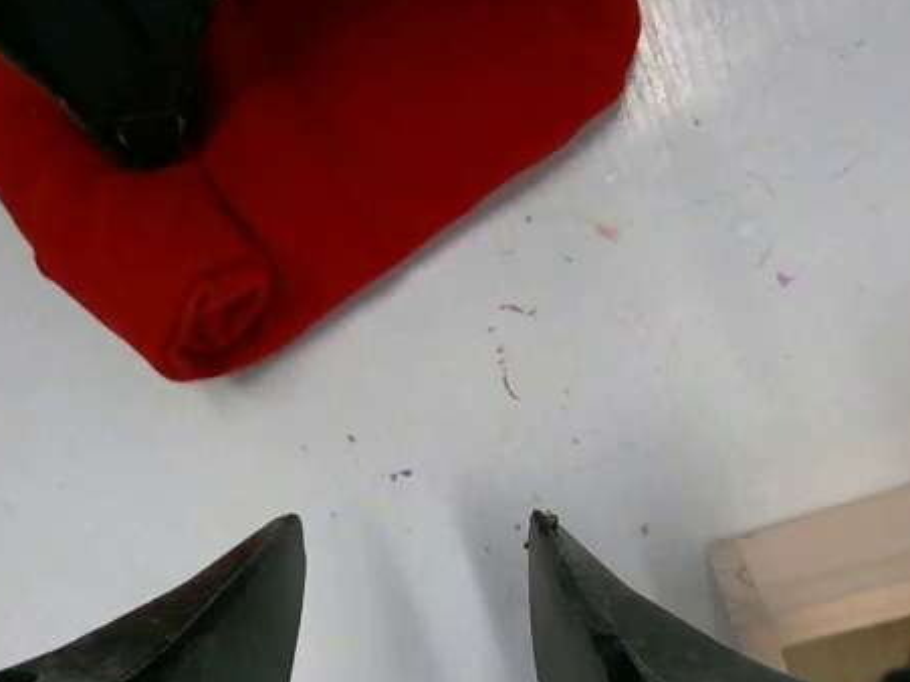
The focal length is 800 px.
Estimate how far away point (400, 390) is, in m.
0.204
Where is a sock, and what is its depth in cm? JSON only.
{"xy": [386, 89], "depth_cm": 18.2}
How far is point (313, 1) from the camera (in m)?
0.183
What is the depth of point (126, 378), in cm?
21.9
